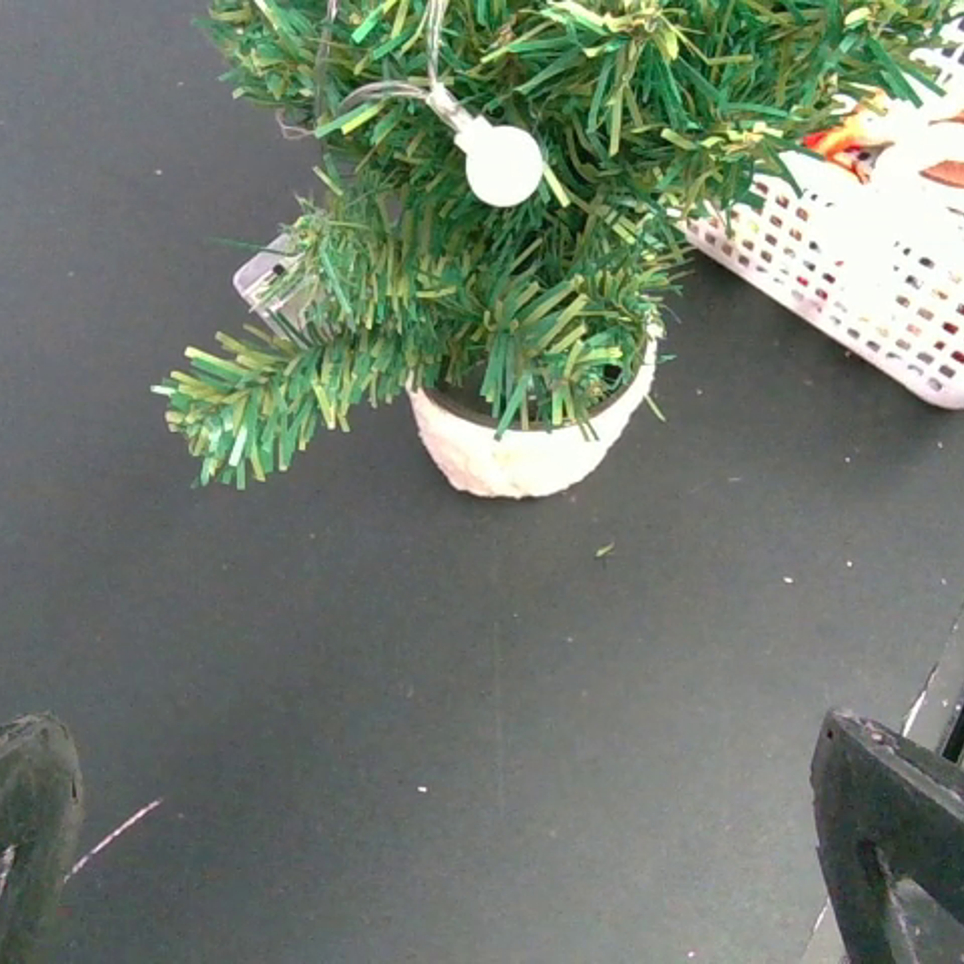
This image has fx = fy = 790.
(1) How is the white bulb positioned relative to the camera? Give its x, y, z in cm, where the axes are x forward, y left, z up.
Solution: [15.9, -1.3, 6.6]
